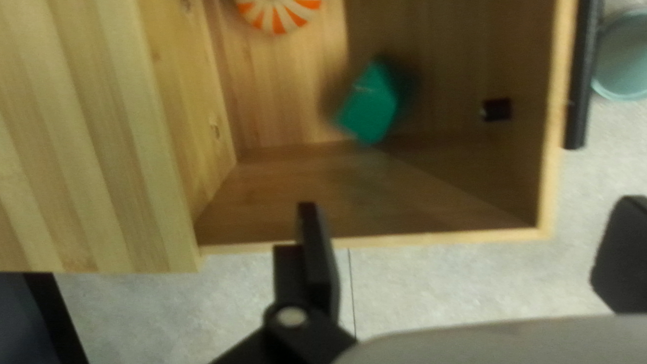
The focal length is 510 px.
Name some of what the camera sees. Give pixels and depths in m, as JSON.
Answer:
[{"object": "blurred green block", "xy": [371, 105], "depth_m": 0.328}]

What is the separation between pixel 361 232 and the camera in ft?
0.816

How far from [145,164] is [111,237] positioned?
0.051 metres

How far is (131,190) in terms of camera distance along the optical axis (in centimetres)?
24.0

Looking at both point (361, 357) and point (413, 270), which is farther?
point (413, 270)

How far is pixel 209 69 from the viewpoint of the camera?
318mm

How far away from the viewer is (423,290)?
43.1 centimetres

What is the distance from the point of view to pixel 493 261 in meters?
0.410

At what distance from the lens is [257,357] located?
0.103 m

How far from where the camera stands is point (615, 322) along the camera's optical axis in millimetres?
86

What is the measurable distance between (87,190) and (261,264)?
22.1 centimetres

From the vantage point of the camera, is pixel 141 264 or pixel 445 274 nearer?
pixel 141 264

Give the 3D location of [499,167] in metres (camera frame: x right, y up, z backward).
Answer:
(0.096, 0.008, -0.295)

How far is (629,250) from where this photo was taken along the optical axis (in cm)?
14.6

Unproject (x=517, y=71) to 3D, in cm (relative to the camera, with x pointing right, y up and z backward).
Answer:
(9.3, 5.3, -26.1)

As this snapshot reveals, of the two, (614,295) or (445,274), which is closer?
(614,295)

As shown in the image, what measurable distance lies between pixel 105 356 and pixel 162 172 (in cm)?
38.9

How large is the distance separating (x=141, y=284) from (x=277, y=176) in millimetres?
233
